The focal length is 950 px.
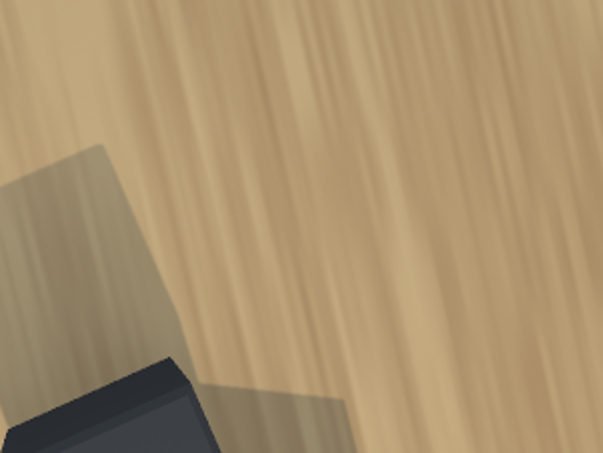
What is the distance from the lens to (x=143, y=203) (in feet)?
0.598

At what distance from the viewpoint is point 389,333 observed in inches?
7.64

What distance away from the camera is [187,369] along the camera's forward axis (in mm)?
184

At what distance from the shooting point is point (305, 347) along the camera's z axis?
0.623 ft

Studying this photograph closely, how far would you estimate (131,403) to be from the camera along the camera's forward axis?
0.153 metres
